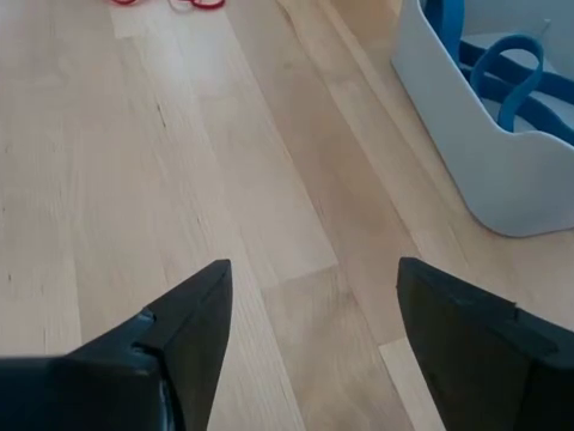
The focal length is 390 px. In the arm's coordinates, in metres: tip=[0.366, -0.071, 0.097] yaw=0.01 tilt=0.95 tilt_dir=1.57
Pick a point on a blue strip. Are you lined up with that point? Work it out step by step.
Blue strip: pixel (519, 79)
Where the gripper would land if it went straight down: (291, 364)
Gap right in the image ≈ 0.170 m
Gap up in the image ≈ 0.192 m
Image right, in the arm's axes = (cos(yaw), sin(yaw)) = (cos(0.01), sin(0.01)) = (1.000, 0.010)
Image up, in the arm's axes = (-sin(yaw), cos(yaw)) = (-0.010, 1.000)
Move = gap right · image right + gap up · image up = 0.170 · (1.000, 0.010) + 0.192 · (-0.010, 1.000) = (0.168, 0.194) m
New position = tip + move = (0.366, -0.071) + (0.168, 0.194) = (0.534, 0.123) m
Length of the move = √(0.168² + 0.194²) = 0.257 m
Lined up (within 0.02 m)? 0.257 ≥ 0.02, so no
